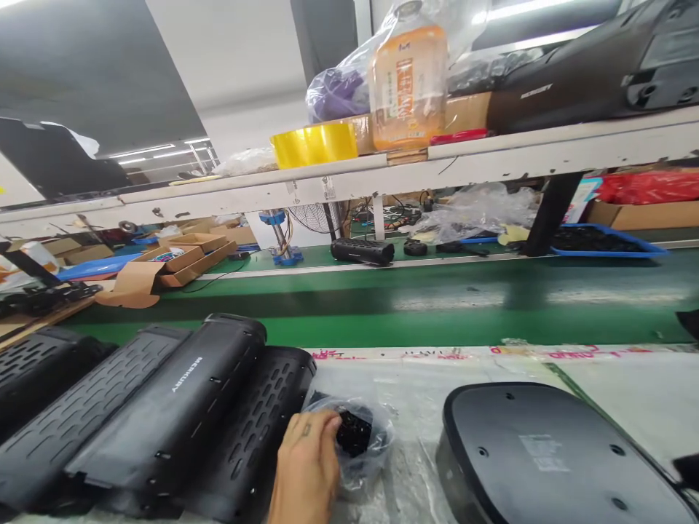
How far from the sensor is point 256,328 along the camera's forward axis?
359 millimetres

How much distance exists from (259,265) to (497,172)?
95.0cm

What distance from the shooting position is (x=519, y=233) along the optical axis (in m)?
0.870

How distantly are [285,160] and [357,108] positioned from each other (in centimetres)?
24.4

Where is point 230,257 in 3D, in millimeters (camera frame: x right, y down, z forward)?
(-586, -27, 1081)

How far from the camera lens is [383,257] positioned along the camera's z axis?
80.6 cm

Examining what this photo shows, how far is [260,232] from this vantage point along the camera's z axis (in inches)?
82.24

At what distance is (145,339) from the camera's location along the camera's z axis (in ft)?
1.070

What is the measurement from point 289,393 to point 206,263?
0.893 meters

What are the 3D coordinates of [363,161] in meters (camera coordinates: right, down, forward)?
(0.015, -0.150, 0.263)

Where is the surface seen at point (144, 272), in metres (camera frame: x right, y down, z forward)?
(-0.806, 0.053, 0.825)

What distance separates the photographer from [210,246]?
105.8 cm

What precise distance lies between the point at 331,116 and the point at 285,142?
0.596 ft

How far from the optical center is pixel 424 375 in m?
0.415

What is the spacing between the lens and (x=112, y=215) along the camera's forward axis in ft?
1.004

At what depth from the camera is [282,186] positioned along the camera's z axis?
280 millimetres

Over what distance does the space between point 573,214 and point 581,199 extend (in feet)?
0.294

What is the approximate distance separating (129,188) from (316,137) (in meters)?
0.277
